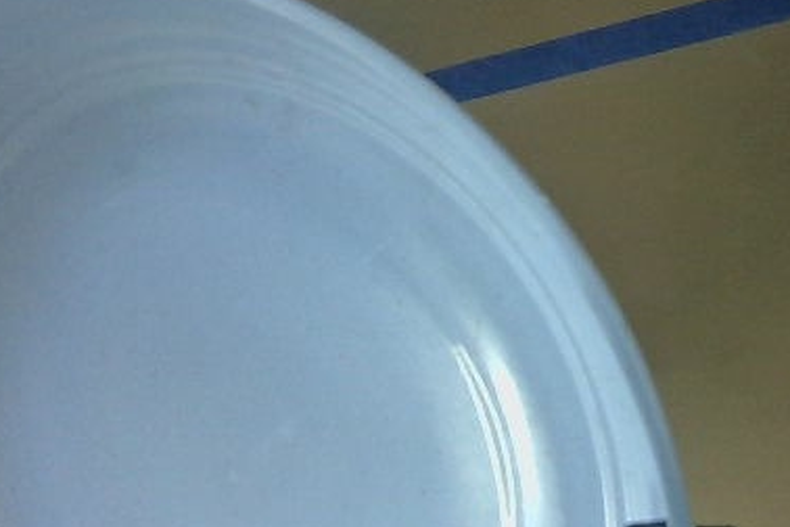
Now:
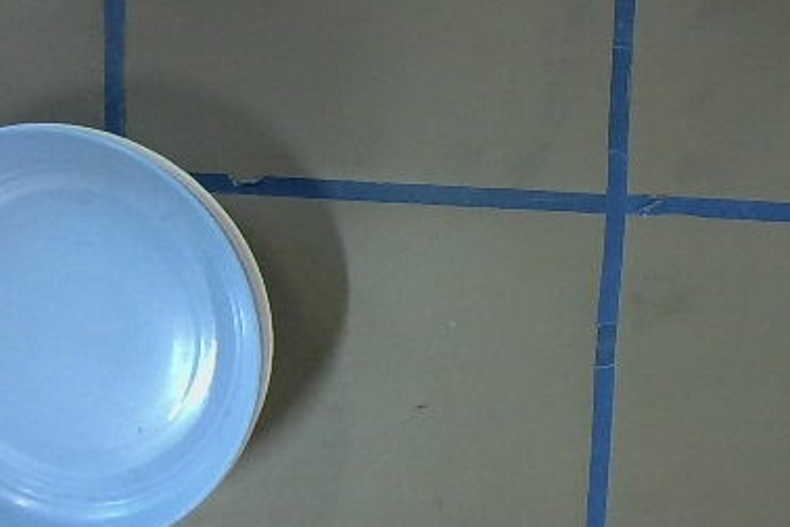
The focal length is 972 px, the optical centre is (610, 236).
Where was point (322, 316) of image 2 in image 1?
out of view
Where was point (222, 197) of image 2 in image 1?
out of view
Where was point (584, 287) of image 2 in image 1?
hidden
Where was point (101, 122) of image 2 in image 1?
out of view
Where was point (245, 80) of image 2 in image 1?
out of view
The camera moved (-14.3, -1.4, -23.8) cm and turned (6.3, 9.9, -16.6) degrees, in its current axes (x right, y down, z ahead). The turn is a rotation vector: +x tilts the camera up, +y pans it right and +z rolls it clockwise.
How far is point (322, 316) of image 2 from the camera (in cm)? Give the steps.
In image 1: out of view, so can't triangulate
Depth ≈ 49.1 cm
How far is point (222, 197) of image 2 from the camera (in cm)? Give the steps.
In image 1: out of view, so can't triangulate
Depth ≈ 48.1 cm
